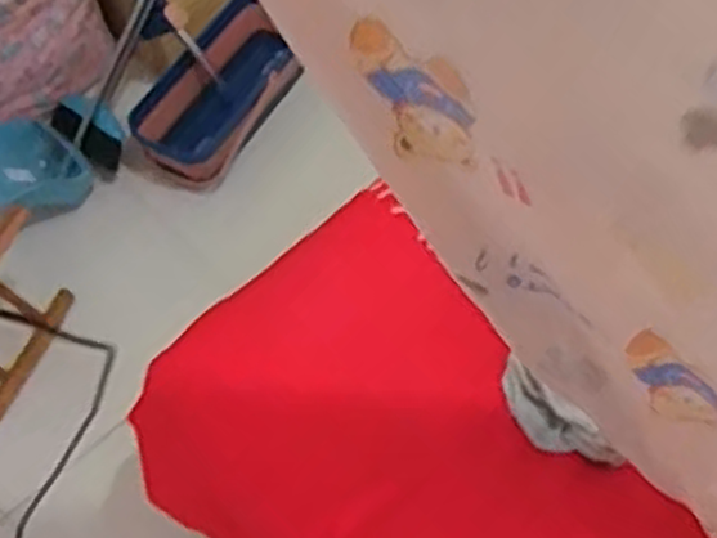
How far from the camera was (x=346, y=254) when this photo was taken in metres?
1.38

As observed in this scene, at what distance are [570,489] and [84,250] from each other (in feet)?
4.24

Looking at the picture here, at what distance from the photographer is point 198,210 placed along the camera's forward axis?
2.08 meters

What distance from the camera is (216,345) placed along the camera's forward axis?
1.36m

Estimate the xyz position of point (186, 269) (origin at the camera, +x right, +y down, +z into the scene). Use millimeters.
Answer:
(-377, 2, 2084)

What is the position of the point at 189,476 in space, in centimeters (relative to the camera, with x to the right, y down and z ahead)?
(-23.6, 29.1, 132.8)

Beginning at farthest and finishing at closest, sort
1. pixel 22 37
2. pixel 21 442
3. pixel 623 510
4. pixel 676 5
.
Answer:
pixel 22 37
pixel 21 442
pixel 623 510
pixel 676 5

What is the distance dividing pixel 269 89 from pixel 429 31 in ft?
5.35

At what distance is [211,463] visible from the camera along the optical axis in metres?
1.33

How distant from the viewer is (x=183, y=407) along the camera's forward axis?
53.07 inches

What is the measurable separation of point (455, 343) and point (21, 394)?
3.027ft

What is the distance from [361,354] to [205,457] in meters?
0.26

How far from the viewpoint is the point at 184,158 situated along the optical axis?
2081mm

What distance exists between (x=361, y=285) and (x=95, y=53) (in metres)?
1.14

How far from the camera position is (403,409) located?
1313 mm

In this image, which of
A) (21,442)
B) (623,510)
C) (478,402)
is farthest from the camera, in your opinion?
(21,442)

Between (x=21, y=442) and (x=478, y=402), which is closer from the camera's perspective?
(x=478, y=402)

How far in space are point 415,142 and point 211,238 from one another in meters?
1.53

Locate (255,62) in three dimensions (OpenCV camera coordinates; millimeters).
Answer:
(-241, -482, 2238)

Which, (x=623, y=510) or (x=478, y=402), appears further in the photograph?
(x=478, y=402)

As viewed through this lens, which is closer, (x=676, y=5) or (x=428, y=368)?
(x=676, y=5)

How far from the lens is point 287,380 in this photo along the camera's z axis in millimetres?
1352

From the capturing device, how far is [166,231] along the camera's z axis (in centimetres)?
207.9
